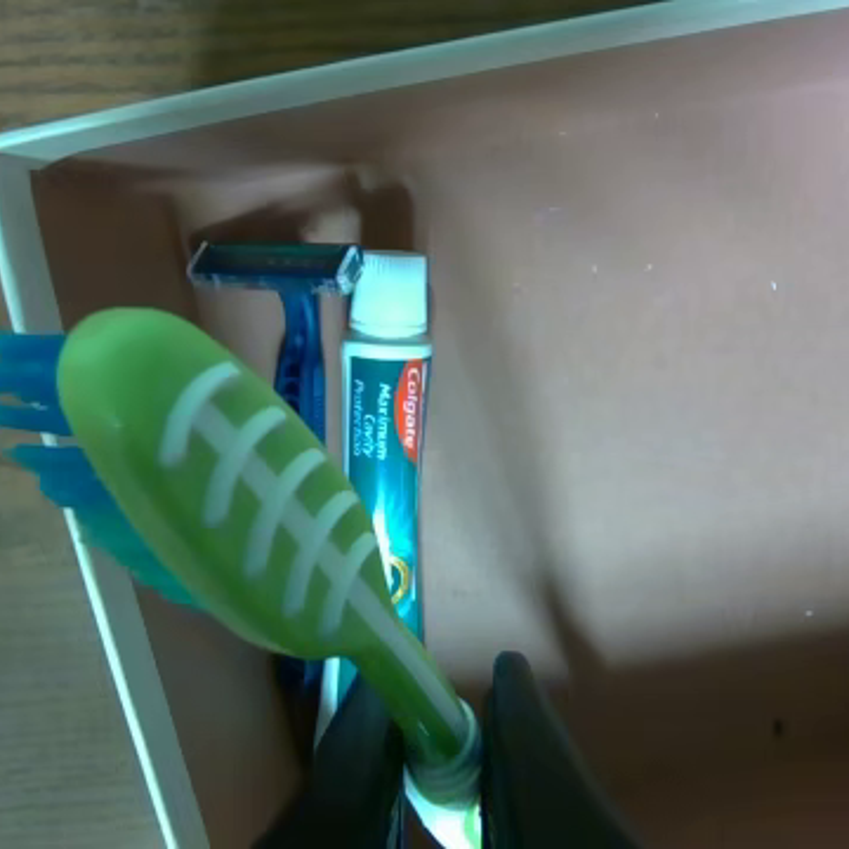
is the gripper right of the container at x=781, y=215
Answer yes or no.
no
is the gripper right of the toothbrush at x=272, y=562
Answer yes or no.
yes
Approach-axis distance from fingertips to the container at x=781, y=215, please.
12.4cm
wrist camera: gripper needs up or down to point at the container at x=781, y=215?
up
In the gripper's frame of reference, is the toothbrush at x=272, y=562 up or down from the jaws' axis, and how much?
3.2cm up
